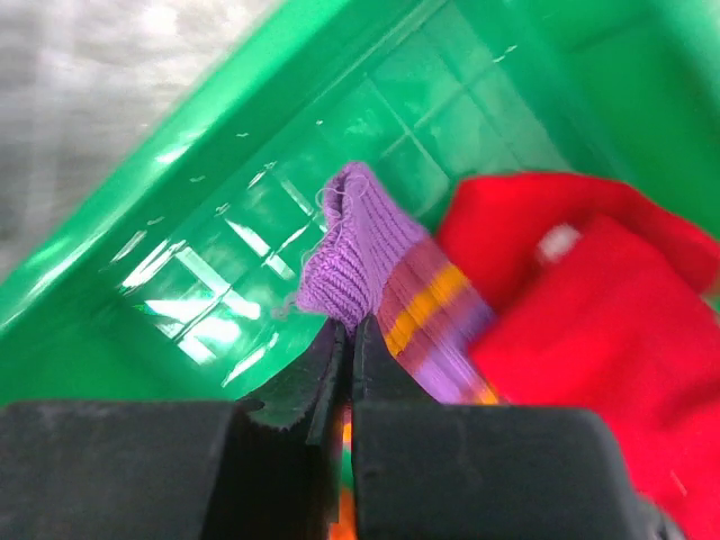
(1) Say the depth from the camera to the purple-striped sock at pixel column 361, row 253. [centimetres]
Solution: 13.6
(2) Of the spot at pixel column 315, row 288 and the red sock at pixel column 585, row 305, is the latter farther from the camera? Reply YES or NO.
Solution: YES
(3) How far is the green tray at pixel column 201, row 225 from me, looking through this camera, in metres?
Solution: 0.175
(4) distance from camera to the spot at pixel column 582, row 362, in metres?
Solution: 0.168
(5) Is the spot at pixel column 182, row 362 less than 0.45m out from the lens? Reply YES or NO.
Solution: YES
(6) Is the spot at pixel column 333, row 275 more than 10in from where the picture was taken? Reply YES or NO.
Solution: NO
